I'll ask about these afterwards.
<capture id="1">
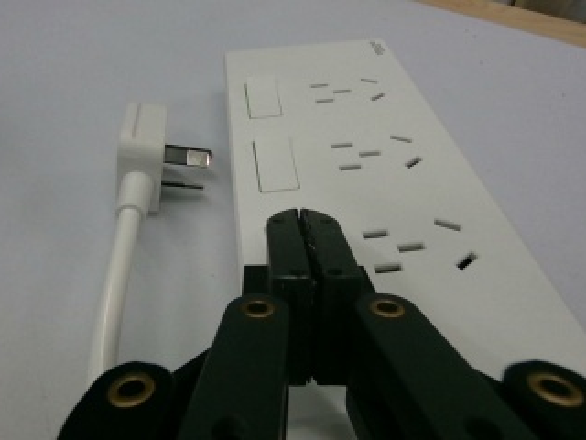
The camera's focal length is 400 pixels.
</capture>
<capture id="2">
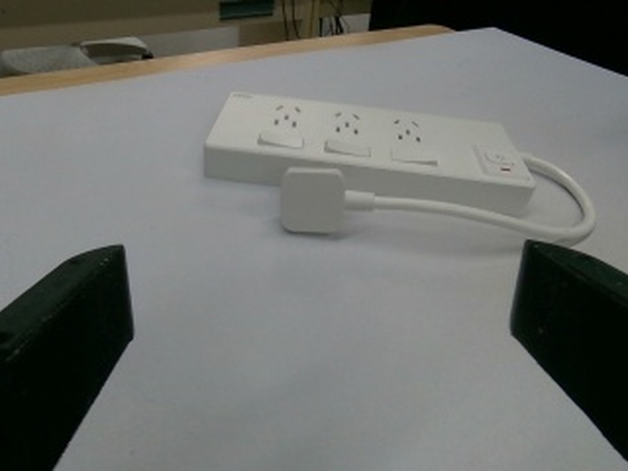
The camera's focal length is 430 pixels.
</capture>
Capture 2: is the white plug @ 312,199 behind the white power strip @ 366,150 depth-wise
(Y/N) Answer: N.
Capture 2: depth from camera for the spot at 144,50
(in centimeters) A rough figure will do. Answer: 188cm.
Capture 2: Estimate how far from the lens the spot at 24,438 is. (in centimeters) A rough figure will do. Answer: 6cm.
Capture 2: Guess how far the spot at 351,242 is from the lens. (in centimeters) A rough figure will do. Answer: 25cm.
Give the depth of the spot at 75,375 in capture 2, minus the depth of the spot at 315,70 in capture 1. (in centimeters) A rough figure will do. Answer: -12cm.
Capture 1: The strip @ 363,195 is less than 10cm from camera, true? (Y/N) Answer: N.
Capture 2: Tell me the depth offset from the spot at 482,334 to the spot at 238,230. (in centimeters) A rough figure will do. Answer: 3cm.
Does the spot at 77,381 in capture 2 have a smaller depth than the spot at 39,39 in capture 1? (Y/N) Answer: Y.
